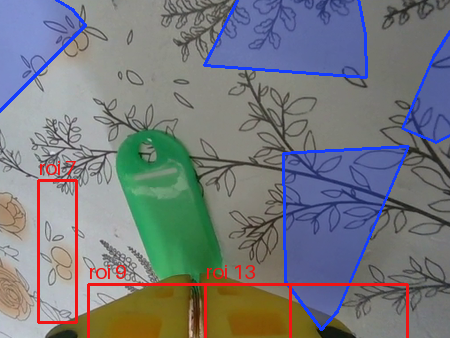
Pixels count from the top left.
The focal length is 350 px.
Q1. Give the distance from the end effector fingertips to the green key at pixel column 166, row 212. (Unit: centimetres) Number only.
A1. 2.3

